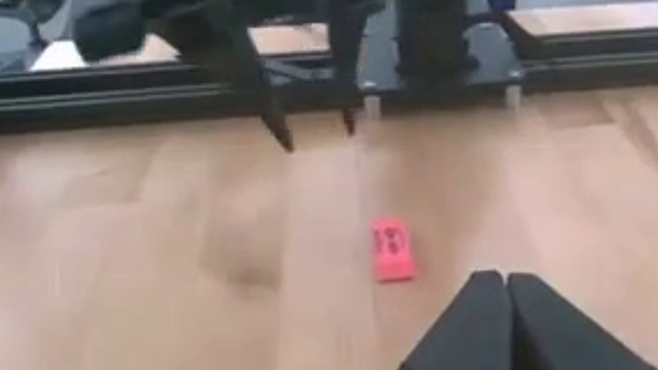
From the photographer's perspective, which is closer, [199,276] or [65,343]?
[65,343]

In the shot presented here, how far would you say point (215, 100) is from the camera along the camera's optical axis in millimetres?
578

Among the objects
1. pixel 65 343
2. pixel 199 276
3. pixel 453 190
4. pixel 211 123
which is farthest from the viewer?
pixel 211 123

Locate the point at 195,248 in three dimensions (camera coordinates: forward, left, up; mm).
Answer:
(441, 74, -36)

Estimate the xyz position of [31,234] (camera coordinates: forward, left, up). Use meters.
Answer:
(0.469, 0.172, -0.029)

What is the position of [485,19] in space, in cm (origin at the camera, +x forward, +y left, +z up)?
(60.9, -13.1, 13.6)

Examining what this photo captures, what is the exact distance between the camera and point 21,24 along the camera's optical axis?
234.5 centimetres

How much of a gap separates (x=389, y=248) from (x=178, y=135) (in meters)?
0.217

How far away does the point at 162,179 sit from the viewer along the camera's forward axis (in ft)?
1.679

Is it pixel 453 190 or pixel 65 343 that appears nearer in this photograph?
pixel 65 343

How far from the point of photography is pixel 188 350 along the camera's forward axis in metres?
0.370

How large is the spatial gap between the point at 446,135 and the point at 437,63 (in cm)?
6.5

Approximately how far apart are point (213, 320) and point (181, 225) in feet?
0.307

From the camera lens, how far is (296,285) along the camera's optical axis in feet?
1.319

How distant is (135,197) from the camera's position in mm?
494

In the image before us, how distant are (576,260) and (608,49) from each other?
0.274m

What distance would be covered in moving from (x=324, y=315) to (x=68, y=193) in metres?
0.216

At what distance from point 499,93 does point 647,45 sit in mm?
152

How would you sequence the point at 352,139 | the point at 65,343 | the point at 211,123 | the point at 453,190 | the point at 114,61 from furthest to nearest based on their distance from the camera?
the point at 114,61
the point at 211,123
the point at 352,139
the point at 453,190
the point at 65,343

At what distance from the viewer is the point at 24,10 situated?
90.91 inches

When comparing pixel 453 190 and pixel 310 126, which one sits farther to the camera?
pixel 310 126

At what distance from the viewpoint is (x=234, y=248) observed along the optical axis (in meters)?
0.437

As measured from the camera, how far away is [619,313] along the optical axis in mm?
356
